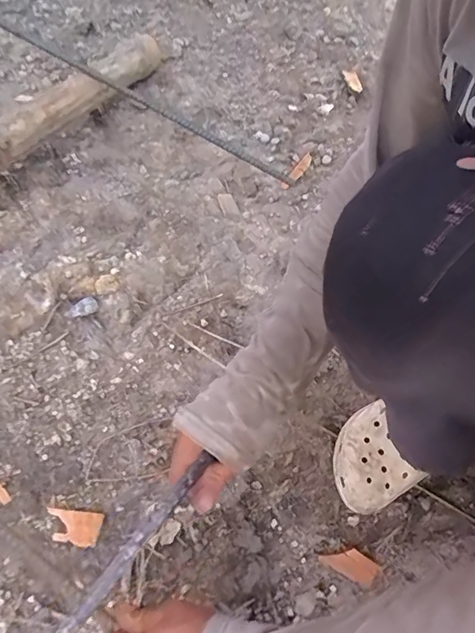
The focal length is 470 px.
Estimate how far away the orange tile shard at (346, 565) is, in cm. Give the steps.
Edge pixels: (321, 555), (371, 585)
Actual size ≈ 7.0 cm
Apparent size = √((371 − 321)² + (585 − 555)²) = 58 px
Distance = focal length × actual size ÷ apparent size = 470 × 7.0 ÷ 58 = 56.7 cm
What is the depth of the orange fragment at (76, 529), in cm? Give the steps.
Edge pixels: (47, 510), (104, 516)
Actual size ≈ 6.1 cm
Apparent size = √((104 − 47)² + (516 − 510)²) = 57 px
Distance = focal length × actual size ÷ apparent size = 470 × 6.1 ÷ 57 = 50.3 cm
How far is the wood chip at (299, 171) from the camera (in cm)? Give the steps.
Edge pixels: (311, 155), (286, 184)
Actual size ≈ 6.4 cm
Apparent size = √((311 − 286)² + (184 − 155)²) = 38 px
Distance = focal length × actual size ÷ apparent size = 470 × 6.4 ÷ 38 = 79.2 cm
